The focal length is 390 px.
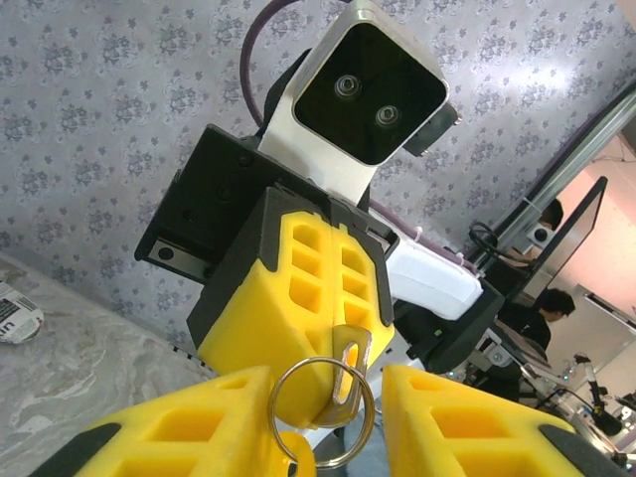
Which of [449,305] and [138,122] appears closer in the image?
[449,305]

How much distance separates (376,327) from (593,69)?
31.50 inches

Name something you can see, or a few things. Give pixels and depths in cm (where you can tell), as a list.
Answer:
- flat silvery key [350, 369]: 9.2 cm
- thin metal keyring [323, 407]

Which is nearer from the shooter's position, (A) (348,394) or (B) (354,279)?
(A) (348,394)

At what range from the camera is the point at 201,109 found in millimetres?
634

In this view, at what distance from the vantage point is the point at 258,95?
63.9 cm

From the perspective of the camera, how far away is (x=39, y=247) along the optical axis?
678 mm

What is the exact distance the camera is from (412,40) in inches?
5.18

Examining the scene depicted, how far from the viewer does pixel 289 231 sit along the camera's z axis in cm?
12.0

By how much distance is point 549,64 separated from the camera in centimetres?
67.2

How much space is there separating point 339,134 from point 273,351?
8.2cm

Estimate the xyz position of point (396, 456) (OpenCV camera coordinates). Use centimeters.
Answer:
(1.4, 4.3, 7.6)

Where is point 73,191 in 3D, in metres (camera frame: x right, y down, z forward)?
(-0.422, -0.081, 0.652)

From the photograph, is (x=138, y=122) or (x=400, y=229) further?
(x=138, y=122)

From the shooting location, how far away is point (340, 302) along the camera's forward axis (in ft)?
0.374

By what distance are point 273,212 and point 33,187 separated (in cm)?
70.4

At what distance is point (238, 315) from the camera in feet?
0.339

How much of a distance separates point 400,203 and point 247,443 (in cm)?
69.6
